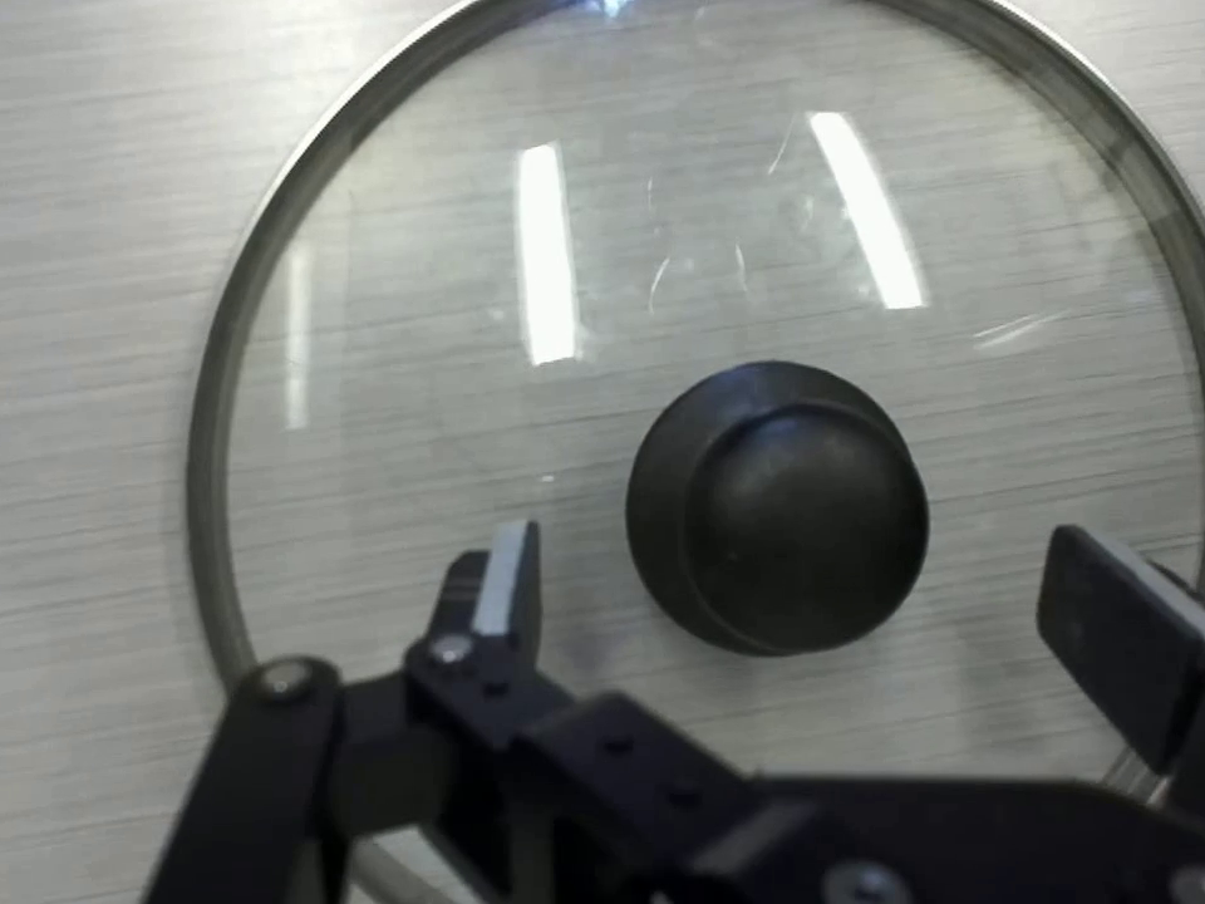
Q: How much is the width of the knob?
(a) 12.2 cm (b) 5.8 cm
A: b
